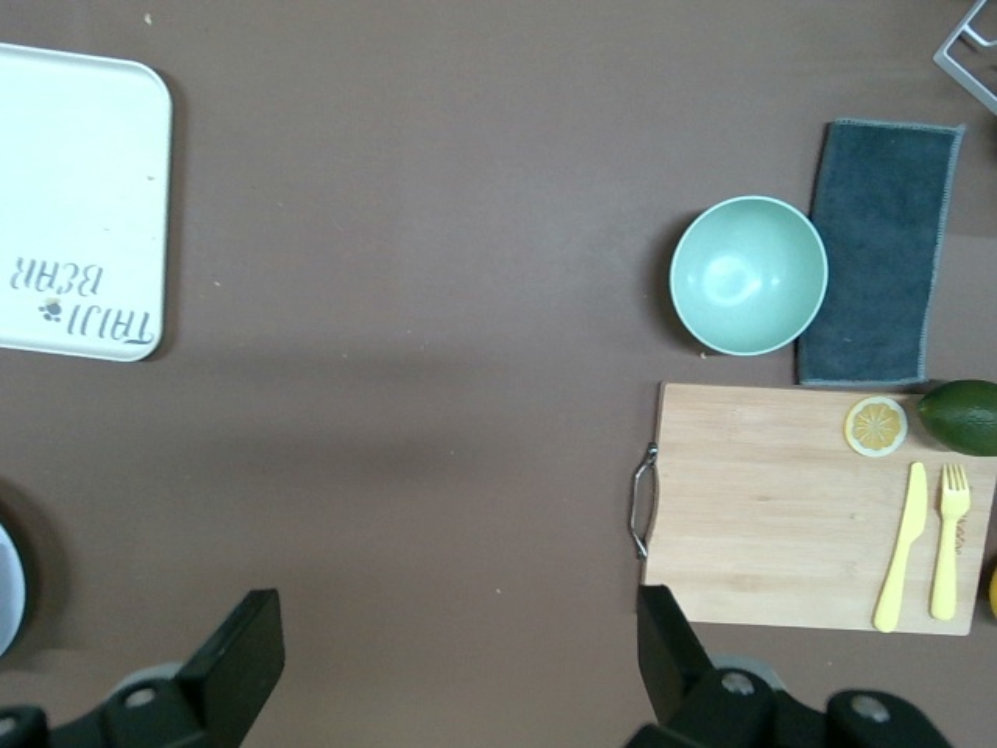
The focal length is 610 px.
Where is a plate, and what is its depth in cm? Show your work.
Location: (84, 123)
Opposite edges: (85, 56), (85, 356)
Apparent size = 356 - 56 = 300 px
True size: about 26.7 cm
Distance = focal length * true size / apparent size = 610 * 26.7 / 300 = 54.3 cm
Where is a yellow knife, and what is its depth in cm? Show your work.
Location: (915, 507)
Opposite edges: (884, 632), (924, 468)
Apparent size = sqrt((924 - 884)^2 + (632 - 468)^2) = 169 px
True size: about 16.8 cm
Distance = focal length * true size / apparent size = 610 * 16.8 / 169 = 60.6 cm
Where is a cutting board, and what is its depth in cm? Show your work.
Location: (776, 522)
Opposite edges: (814, 627), (827, 391)
Apparent size = sqrt((827 - 814)^2 + (627 - 391)^2) = 236 px
True size: about 23.8 cm
Distance = focal length * true size / apparent size = 610 * 23.8 / 236 = 61.5 cm
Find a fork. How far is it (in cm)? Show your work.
Location: (954, 474)
Opposite edges: (944, 619), (958, 464)
Apparent size = sqrt((958 - 944)^2 + (619 - 464)^2) = 156 px
True size: about 15.7 cm
Distance = focal length * true size / apparent size = 610 * 15.7 / 156 = 61.4 cm
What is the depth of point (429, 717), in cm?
61.6
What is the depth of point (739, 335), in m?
0.537
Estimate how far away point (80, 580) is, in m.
0.594
